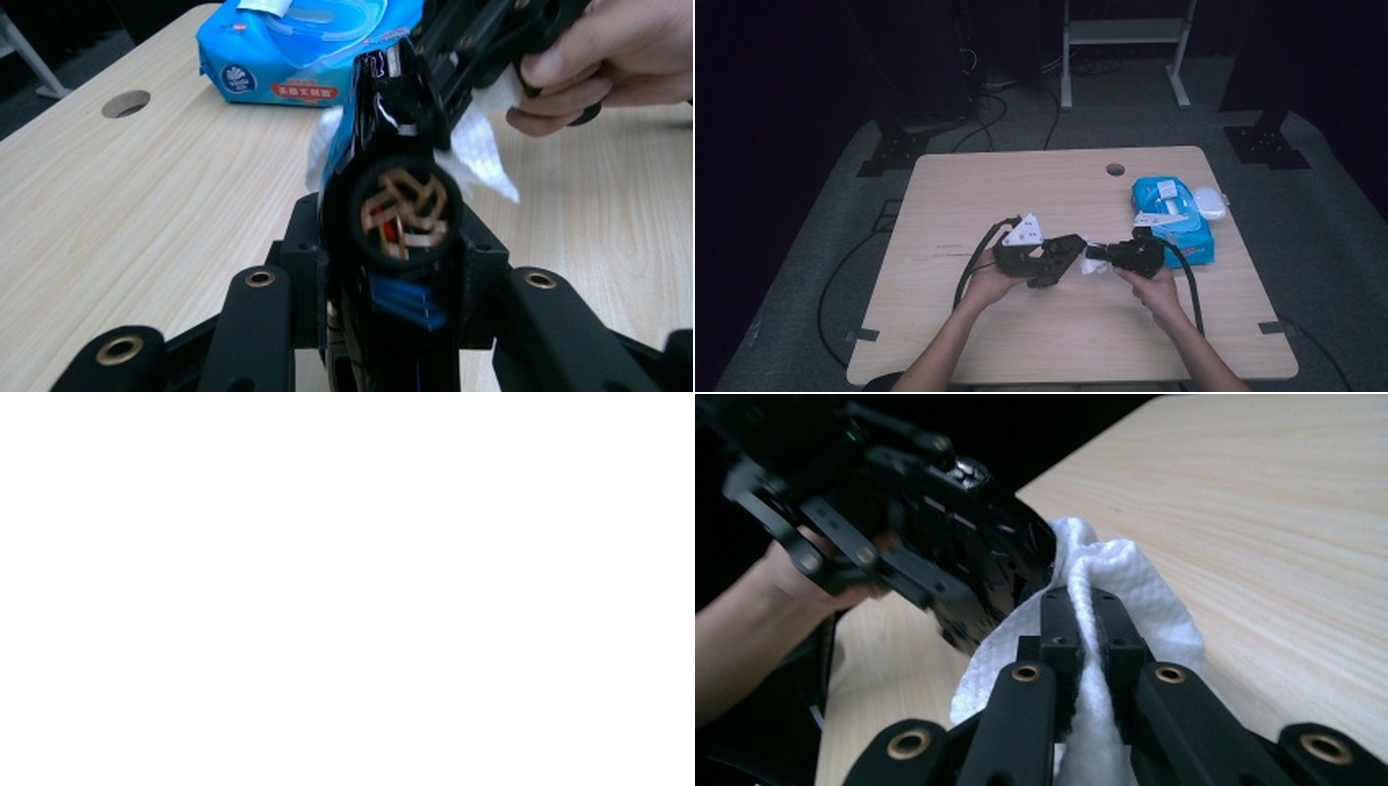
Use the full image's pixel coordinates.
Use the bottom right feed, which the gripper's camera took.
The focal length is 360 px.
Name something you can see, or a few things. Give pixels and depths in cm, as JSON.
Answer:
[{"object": "white wipe", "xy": [1137, 596], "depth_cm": 12.4}]

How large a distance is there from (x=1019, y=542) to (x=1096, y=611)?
0.163ft

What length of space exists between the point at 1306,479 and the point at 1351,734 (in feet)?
0.650

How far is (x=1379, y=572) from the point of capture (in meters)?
0.182

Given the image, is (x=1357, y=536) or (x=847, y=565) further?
(x=1357, y=536)

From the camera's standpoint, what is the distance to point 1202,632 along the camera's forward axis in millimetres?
206

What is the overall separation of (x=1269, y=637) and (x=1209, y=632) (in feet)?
0.098

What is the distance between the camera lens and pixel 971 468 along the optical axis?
0.144 meters

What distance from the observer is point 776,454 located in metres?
0.146

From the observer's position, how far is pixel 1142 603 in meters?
0.123

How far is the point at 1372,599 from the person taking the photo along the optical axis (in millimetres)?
173

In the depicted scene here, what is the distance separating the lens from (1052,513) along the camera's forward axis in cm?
42.2

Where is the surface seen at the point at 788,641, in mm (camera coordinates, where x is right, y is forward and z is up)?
(-187, 262, -39)

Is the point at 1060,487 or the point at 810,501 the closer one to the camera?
the point at 810,501

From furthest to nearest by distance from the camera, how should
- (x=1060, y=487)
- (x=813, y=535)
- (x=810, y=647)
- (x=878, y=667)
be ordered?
(x=1060, y=487) → (x=810, y=647) → (x=878, y=667) → (x=813, y=535)

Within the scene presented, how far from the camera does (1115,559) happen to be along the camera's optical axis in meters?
0.123

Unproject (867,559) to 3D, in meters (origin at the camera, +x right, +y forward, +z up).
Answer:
(-0.066, 0.134, 0.011)

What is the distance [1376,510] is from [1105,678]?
0.238 metres
